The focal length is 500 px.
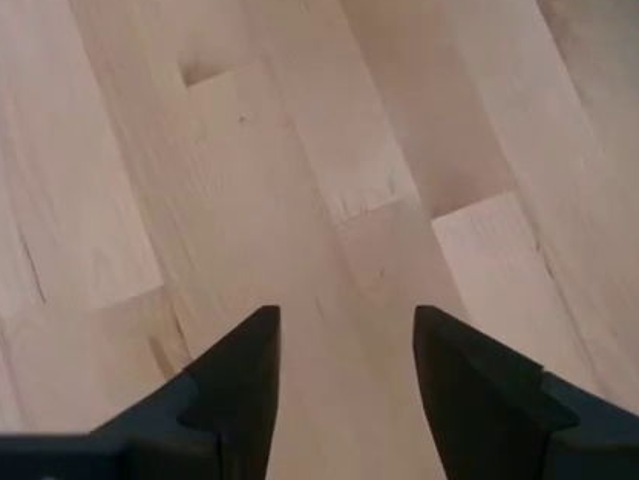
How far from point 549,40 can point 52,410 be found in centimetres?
32.8

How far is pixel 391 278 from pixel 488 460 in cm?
17.7

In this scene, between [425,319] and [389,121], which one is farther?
[389,121]

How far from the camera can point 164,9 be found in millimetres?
271

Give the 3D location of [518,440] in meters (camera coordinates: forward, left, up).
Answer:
(0.064, -0.026, -0.026)

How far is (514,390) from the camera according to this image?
67 mm

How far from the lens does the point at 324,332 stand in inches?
9.84

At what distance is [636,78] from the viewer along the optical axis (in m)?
0.249

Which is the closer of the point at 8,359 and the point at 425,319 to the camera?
the point at 425,319

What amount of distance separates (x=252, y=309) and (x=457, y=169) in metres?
0.127

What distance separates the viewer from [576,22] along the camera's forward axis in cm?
25.3

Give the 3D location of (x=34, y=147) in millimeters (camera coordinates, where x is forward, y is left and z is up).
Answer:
(274, 161, 52)

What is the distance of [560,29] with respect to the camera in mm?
253

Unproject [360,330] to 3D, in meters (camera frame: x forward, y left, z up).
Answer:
(0.248, -0.021, -0.045)

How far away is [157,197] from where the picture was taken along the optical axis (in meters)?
0.265

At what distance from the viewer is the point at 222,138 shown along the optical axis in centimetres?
26.1

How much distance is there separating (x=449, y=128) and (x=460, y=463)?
202 millimetres

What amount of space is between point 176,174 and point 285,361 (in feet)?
0.376

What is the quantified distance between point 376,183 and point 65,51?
192mm

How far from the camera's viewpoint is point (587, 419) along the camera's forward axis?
5.9cm

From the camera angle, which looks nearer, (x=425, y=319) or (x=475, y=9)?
(x=425, y=319)
